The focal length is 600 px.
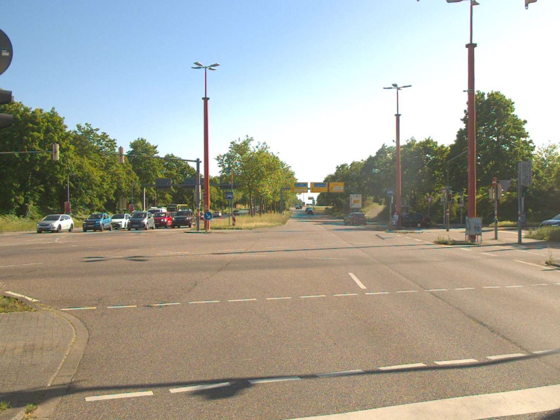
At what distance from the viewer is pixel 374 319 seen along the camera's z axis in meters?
8.71

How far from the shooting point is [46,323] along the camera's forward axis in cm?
857

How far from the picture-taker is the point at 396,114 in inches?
2157

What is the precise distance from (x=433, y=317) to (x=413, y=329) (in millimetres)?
1186

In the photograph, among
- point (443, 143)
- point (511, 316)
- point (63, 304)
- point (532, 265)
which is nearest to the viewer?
point (511, 316)

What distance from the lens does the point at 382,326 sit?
828 centimetres

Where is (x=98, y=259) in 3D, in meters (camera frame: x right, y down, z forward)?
(-5.88, 1.52, 19.52)

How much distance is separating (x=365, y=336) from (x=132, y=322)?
11.0ft

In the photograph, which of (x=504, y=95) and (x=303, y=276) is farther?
(x=504, y=95)

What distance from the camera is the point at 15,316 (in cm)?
902

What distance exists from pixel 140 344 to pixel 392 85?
4974cm

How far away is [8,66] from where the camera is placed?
22.5 ft

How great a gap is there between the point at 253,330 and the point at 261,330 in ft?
0.49

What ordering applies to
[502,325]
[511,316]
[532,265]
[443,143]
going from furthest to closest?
[443,143], [532,265], [511,316], [502,325]

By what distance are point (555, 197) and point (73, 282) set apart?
64.3 metres

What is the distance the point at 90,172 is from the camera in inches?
3026

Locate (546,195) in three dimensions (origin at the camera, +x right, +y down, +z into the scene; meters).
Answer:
(30.47, -1.63, 67.28)

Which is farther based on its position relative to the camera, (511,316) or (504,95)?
(504,95)

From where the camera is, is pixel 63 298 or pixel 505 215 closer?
pixel 63 298

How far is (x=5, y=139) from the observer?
62.8m

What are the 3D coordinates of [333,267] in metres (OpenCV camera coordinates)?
(1.50, 1.54, 16.71)

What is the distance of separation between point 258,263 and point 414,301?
7718mm

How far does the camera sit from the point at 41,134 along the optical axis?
64.0 m
